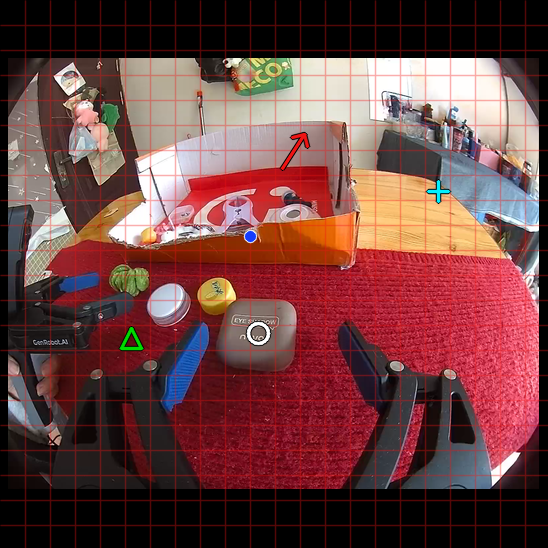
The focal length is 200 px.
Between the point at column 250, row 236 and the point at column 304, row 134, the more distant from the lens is the point at column 304, row 134.
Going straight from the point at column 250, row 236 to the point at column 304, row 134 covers 8.7 inches.
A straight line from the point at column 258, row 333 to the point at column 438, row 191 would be 17.2 inches long.
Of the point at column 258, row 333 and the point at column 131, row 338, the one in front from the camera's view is the point at column 258, row 333.
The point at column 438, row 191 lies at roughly 11.4 inches from the camera.
